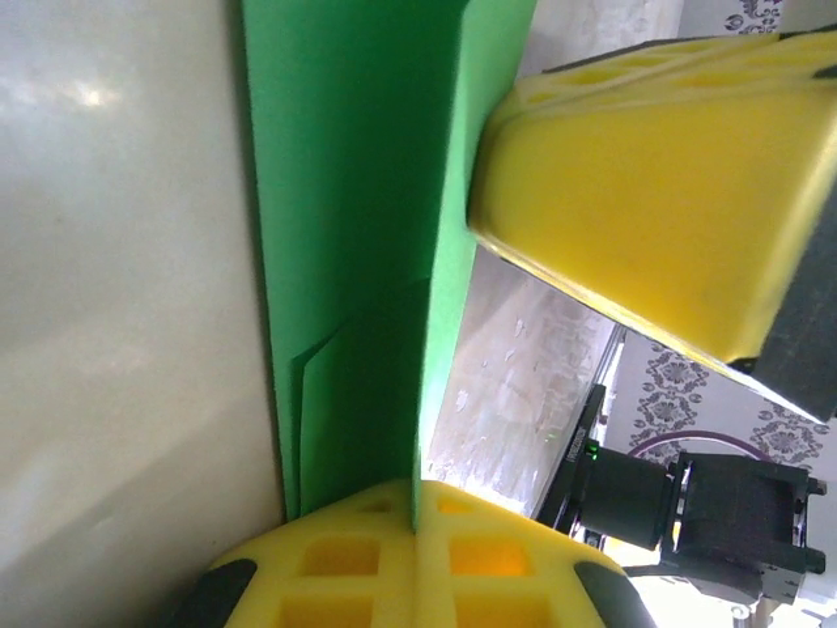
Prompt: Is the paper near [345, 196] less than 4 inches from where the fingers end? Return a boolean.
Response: True

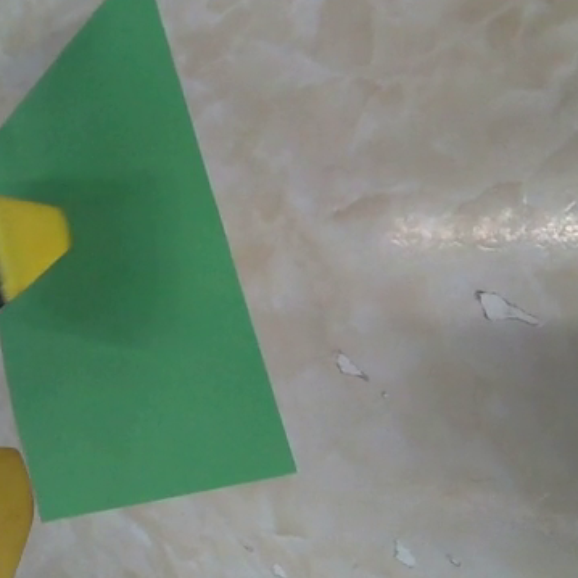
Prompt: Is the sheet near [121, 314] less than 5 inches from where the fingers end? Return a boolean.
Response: False

